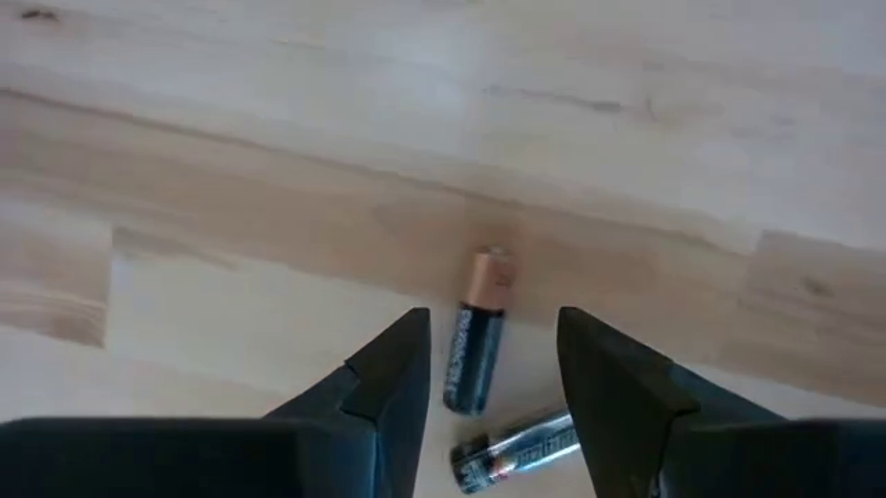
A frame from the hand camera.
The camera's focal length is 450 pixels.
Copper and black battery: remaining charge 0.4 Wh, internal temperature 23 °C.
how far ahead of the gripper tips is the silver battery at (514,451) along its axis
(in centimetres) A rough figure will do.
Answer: 1 cm forward.
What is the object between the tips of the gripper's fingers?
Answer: It is a battery with a copper-coloured end and a black body.
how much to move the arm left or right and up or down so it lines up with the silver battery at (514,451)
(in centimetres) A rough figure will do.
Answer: Needs 1 cm right and 5 cm down to point at the silver battery at (514,451).
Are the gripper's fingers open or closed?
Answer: Open
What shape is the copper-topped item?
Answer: It is a slim cylinder.
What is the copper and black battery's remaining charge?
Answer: 0.4 Wh
